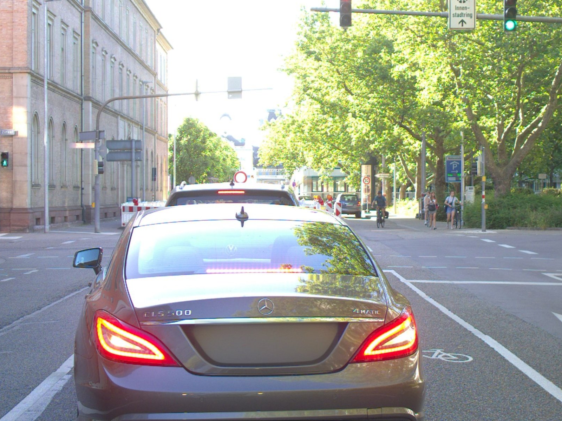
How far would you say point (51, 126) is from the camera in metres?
47.0

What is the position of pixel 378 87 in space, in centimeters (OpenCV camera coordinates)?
(534, -675, 6613)

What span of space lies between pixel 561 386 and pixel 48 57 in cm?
3957

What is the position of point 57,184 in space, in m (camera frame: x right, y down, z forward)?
(-8.94, -1.04, 48.09)

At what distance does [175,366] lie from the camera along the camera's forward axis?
5699 mm

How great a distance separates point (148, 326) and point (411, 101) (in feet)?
200

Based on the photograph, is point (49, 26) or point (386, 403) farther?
point (49, 26)

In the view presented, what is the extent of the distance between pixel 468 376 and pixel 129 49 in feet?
193

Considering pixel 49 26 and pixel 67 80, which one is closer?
pixel 49 26

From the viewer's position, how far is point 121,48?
6422 cm

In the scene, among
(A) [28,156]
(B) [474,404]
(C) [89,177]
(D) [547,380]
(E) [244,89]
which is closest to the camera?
(B) [474,404]

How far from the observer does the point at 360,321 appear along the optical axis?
5.75 m

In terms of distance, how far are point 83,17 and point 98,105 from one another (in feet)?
14.8

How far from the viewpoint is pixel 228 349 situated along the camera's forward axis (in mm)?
5726

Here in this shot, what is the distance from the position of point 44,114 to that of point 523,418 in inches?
1539

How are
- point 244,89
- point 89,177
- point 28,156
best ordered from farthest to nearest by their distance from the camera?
1. point 89,177
2. point 244,89
3. point 28,156

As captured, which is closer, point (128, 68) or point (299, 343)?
point (299, 343)

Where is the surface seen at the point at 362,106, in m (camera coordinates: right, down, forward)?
(4.86, -6.15, 71.62)

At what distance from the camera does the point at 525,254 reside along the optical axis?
2975 cm

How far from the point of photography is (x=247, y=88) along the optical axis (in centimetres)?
4794

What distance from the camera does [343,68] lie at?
71089 mm

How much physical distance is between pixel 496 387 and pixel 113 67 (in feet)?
174

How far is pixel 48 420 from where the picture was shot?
814cm
